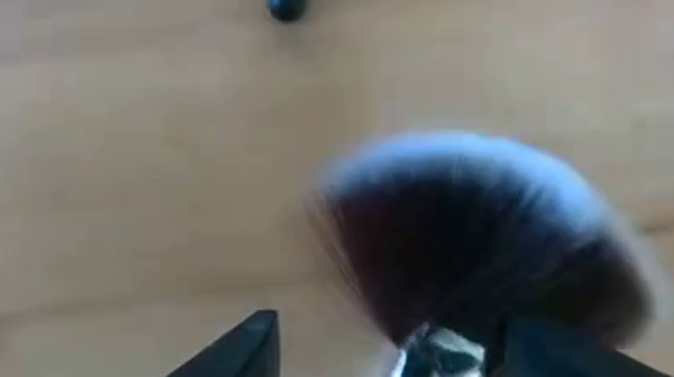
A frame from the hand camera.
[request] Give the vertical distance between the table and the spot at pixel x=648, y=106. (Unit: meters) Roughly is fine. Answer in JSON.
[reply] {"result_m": 0.00}
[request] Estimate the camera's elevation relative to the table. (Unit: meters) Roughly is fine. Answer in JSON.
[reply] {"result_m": 0.11}
